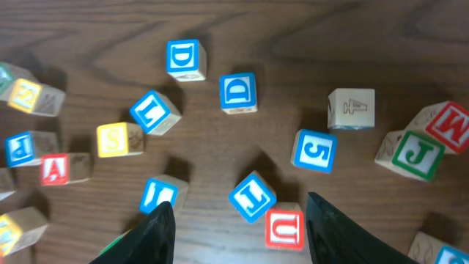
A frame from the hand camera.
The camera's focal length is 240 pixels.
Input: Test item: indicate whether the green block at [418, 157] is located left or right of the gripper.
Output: With respect to the fingers, the green block at [418, 157] is located on the right.
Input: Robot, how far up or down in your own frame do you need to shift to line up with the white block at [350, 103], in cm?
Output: In the wrist camera image, the vertical offset of the white block at [350, 103] from the gripper's pointing line is 1.2 centimetres up.
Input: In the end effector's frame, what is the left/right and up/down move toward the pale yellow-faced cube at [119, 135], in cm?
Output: The sideways and vertical offset from the gripper's axis to the pale yellow-faced cube at [119, 135] is 10.5 centimetres left and 2.4 centimetres down.
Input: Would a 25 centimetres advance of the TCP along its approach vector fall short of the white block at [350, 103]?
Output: No.
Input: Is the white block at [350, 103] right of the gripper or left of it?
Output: With respect to the fingers, the white block at [350, 103] is located on the right.
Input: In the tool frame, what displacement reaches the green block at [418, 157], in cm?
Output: Using the gripper's own axes, the move from the fingertips to the green block at [418, 157] is 14.2 centimetres right, 2.2 centimetres down and 8.5 centimetres forward.
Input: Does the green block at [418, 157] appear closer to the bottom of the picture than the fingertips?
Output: No.
